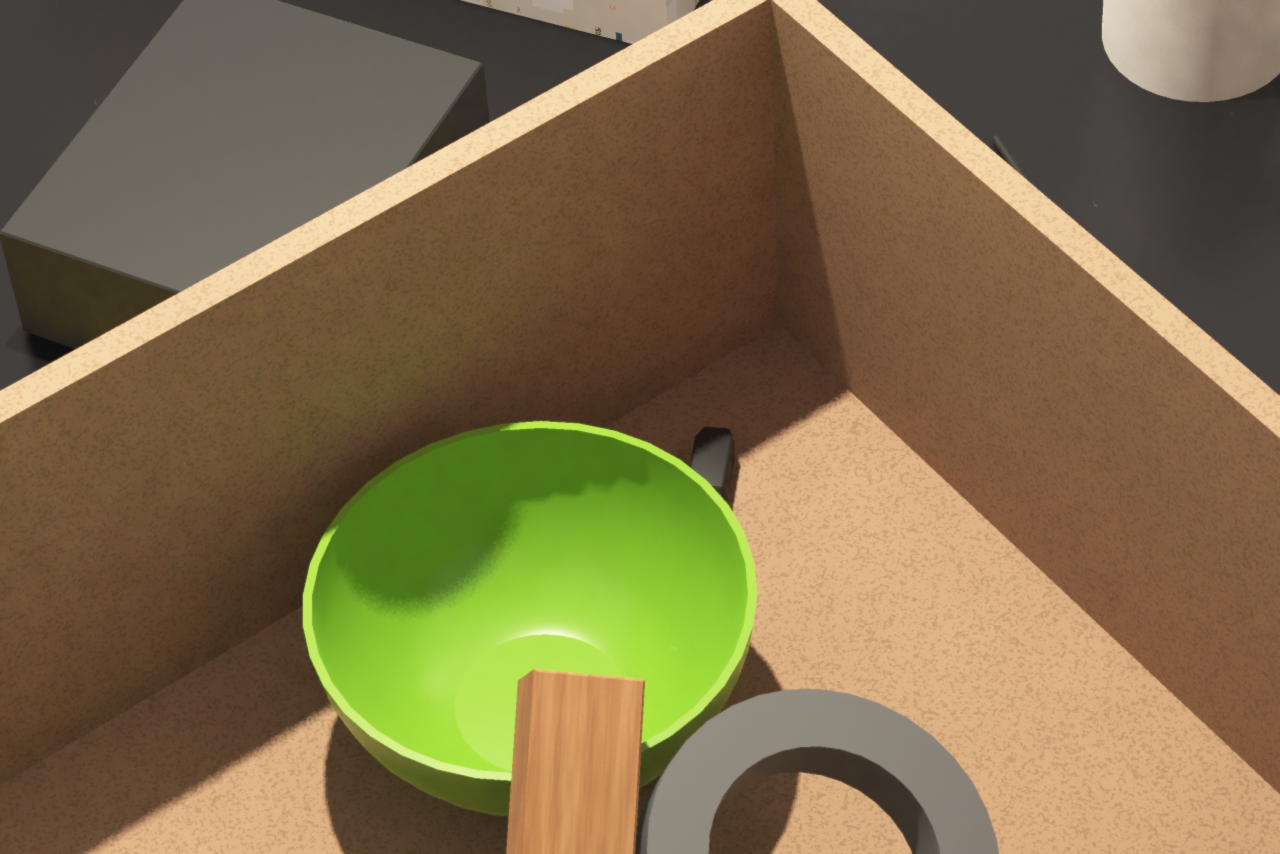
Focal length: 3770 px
Let me know the depth of the box located at column 224, row 155. [m] Leave out the unit. 1.41
The bowl located at column 522, row 593 is less than 0.78 metres from camera, true? No
how far is it the box located at column 224, row 155 to pixel column 242, row 583
[m] Leave out the unit. 0.19
Please tell me the depth of pixel column 1135, row 606 as seen from the camera. [m] Leave out the unit. 1.29
How far is pixel column 1071, row 844 from me, looking through this camera? [m] Leave out the unit. 1.26
Tell me how far it is between pixel column 357, row 165 and pixel column 1071, row 844. [m] Leave out the unit. 0.38
So how far away from us is pixel column 842, row 354 in this picture? [m] Leave out the unit. 1.38
